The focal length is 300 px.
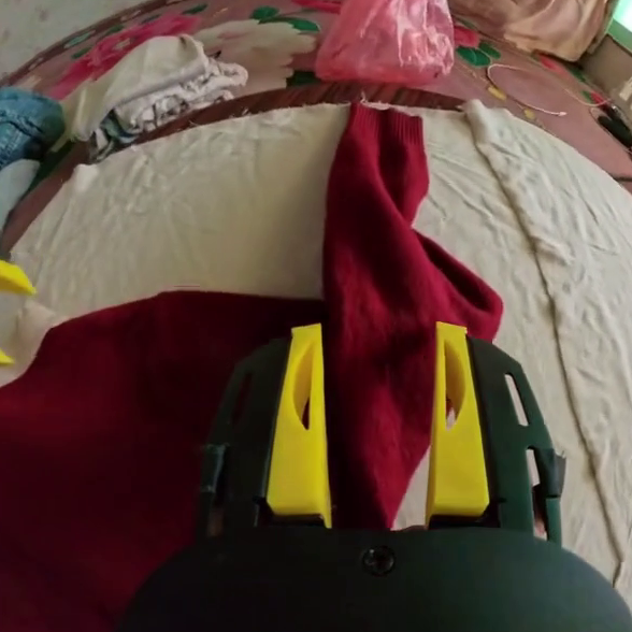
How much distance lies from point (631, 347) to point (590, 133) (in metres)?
0.726

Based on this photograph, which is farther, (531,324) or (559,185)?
(559,185)

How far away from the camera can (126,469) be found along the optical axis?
201 millimetres

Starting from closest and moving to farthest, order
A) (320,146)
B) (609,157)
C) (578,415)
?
(578,415), (320,146), (609,157)

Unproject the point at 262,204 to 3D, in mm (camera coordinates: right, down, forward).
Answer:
(-55, -110, 291)

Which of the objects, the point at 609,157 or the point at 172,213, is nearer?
the point at 172,213

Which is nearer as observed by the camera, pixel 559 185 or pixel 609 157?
pixel 559 185

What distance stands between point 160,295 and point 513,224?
371 mm

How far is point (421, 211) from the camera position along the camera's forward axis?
0.290 meters

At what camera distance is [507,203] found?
30.0cm

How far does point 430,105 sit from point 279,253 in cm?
32.6

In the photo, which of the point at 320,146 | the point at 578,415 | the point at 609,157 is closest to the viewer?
the point at 578,415

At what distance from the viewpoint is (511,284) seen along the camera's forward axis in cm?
26.3

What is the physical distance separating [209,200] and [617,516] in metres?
0.566

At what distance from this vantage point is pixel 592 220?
300 mm

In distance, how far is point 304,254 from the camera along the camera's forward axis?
0.272m

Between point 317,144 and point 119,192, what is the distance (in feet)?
0.772

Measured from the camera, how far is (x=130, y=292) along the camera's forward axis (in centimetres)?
26.2

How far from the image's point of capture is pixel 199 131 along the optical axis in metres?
0.332

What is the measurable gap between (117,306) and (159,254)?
64 millimetres

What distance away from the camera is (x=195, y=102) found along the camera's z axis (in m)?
0.422

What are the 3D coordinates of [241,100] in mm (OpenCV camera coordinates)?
(-115, -294, 358)

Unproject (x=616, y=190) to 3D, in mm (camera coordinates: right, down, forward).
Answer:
(518, -239, 333)
